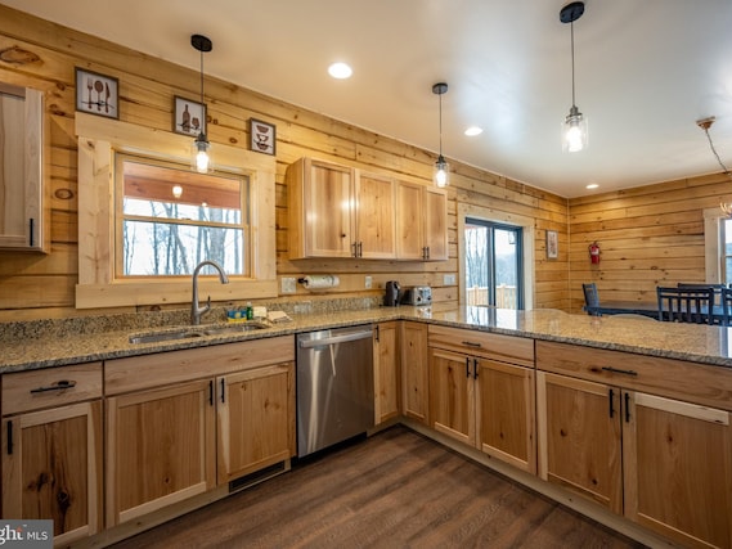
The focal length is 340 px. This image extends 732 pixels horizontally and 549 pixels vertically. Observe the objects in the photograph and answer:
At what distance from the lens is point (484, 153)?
3.88m

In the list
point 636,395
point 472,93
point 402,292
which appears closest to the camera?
point 636,395

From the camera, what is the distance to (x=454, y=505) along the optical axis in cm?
178

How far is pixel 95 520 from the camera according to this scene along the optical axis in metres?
1.50

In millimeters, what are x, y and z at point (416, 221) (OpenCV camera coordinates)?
(475, -497, 3206)

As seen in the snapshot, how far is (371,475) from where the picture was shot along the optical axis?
208cm

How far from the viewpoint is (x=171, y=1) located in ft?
5.82

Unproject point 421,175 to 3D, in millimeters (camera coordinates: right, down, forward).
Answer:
(608, -1083, 3724)

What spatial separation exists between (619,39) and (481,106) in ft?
3.22

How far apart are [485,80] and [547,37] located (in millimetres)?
497

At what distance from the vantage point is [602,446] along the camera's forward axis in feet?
5.08

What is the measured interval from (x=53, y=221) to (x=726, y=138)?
5610 mm

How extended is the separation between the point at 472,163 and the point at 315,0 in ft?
9.65

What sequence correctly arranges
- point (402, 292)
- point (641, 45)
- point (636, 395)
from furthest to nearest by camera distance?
point (402, 292) > point (641, 45) > point (636, 395)

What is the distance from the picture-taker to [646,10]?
1740 millimetres

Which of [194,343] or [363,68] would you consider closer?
[194,343]

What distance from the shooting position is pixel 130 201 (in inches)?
84.8

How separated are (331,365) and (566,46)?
2.45m

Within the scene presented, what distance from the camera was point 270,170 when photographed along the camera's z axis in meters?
2.62

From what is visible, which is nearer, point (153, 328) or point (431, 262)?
point (153, 328)

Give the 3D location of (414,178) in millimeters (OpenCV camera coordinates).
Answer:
(529, -1038, 3666)

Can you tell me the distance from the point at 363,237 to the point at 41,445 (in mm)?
2164

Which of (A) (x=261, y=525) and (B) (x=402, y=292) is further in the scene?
(B) (x=402, y=292)
